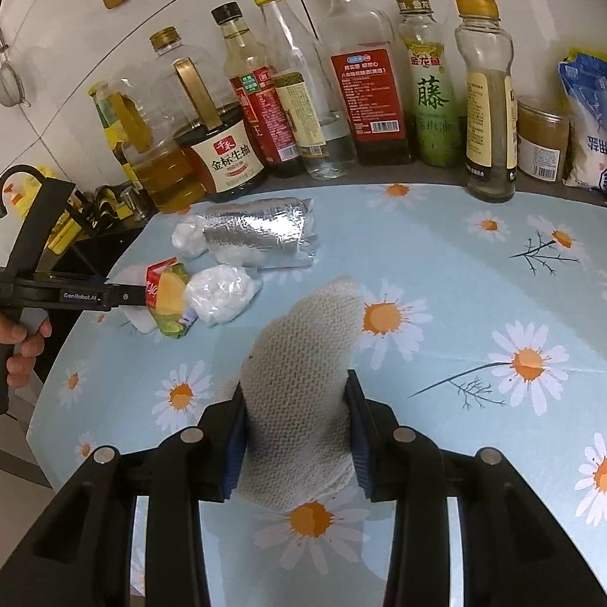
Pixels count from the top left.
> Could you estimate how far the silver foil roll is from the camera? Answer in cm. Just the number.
21.8
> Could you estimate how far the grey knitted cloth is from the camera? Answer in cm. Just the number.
9.4
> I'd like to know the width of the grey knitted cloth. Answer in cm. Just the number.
3.4
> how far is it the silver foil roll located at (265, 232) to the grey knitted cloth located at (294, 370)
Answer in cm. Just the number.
14.8
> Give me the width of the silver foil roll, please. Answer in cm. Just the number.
5.5
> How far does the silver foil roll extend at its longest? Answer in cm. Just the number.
8.5
